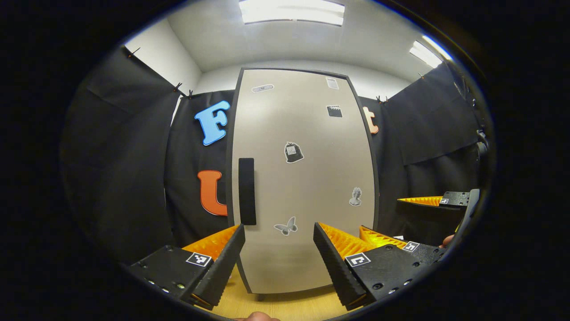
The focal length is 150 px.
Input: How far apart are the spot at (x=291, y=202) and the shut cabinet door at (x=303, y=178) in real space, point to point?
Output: 6.4 centimeters
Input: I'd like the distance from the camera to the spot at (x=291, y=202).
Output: 29.1 centimeters
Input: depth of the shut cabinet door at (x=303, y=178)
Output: 30.6 centimeters
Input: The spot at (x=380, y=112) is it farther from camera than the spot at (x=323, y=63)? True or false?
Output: false
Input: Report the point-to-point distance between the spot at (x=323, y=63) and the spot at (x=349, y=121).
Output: 158.5 centimeters
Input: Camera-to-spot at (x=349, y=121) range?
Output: 35.4 centimeters
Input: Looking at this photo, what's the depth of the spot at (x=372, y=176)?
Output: 32.5 centimeters
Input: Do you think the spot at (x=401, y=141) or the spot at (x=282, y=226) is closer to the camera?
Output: the spot at (x=282, y=226)
